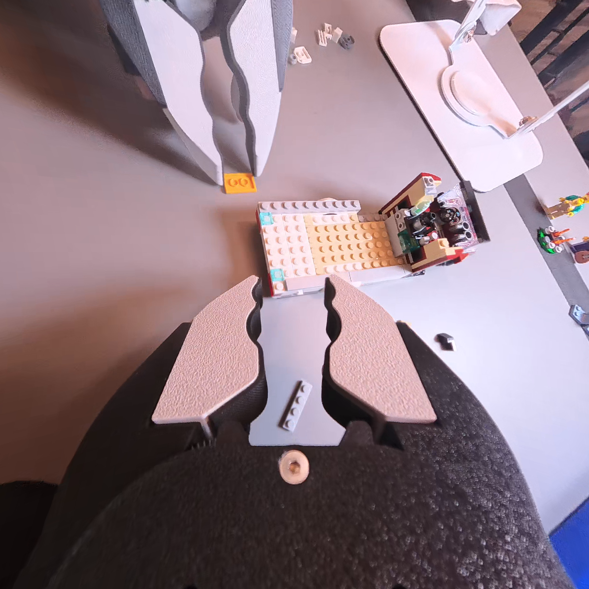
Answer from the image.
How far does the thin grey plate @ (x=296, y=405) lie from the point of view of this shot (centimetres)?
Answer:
17.1 cm
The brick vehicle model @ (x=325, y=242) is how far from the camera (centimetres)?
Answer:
18.4 cm
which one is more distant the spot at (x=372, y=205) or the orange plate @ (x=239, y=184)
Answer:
The spot at (x=372, y=205)
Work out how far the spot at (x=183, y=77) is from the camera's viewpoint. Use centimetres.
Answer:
13.6 cm
